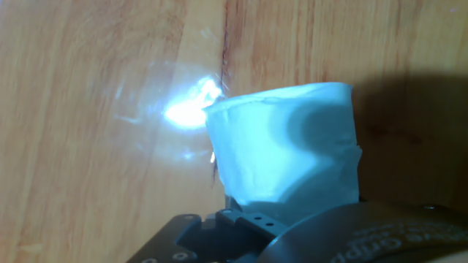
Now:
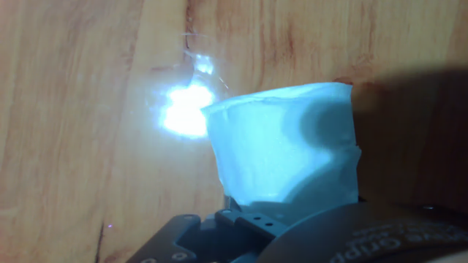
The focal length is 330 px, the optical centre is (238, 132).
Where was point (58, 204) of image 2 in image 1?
[84, 242]
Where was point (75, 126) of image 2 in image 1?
[106, 165]
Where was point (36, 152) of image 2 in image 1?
[64, 189]
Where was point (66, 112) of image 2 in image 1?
[97, 150]
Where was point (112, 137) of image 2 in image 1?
[143, 177]
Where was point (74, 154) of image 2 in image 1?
[103, 193]
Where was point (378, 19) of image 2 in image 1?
[413, 69]
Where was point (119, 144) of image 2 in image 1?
[149, 184]
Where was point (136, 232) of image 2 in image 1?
out of view
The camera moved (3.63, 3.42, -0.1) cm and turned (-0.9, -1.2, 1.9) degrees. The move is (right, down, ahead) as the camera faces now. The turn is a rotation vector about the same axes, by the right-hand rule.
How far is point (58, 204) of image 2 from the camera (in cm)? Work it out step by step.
In image 1: (84, 242)
Lens distortion: small
With the camera's turn undone = (84, 242) rotated by (0.9, 1.2, -1.9) degrees = (97, 240)
Parallax in x = 97 - 58 = 39 px
Pixels from centre = 97 - 238 = -141 px
Depth = (focal length * move right - pixels from centre * move ahead) / parallax = (330 * 3.63 - (-141) * (-0.1)) / 39 = (1197.9 - 14.1) / 39 = 1183.8 / 39 = 30.4 cm
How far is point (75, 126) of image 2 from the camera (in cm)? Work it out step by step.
In image 1: (106, 165)
Lens distortion: small
With the camera's turn undone = (106, 165) rotated by (0.9, 1.2, -1.9) degrees = (115, 164)
Parallax in x = 115 - 75 = 40 px
Pixels from centre = 115 - 238 = -123 px
Depth = (focal length * move right - pixels from centre * move ahead) / parallax = (330 * 3.63 - (-123) * (-0.1)) / 40 = (1197.9 - 12.3) / 40 = 1185.6 / 40 = 29.6 cm
